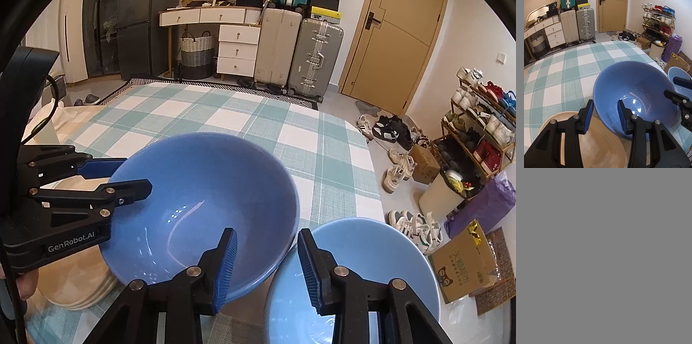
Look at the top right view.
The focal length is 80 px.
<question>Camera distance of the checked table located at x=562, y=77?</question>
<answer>Estimated at 11.3 inches.</answer>
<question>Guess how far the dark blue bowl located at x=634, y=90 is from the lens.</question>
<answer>Around 8.5 inches.</answer>
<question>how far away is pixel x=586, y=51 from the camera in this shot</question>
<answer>About 16.1 inches from the camera.</answer>
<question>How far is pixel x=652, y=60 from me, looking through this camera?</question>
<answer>15.1 inches or so.</answer>
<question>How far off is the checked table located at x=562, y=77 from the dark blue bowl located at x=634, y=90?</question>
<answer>approx 10.8 inches</answer>
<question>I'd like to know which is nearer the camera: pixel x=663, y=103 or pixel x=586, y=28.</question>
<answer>Pixel x=663, y=103 sits closer.</answer>
